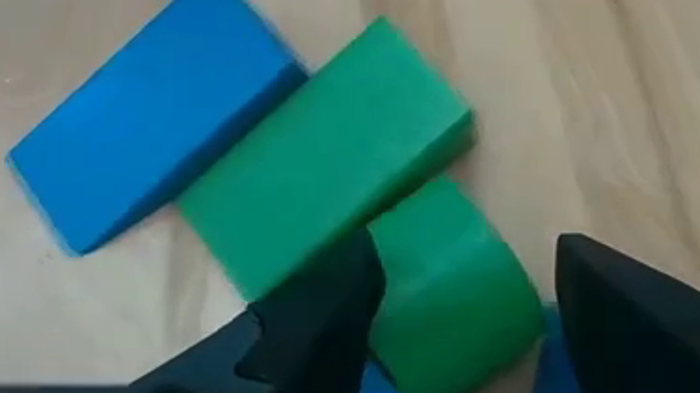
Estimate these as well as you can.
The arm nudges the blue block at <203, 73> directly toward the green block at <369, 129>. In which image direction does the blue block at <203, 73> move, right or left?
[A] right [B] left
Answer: [A] right
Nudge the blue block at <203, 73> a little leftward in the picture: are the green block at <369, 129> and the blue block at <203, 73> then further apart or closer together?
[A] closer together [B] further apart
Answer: [B] further apart
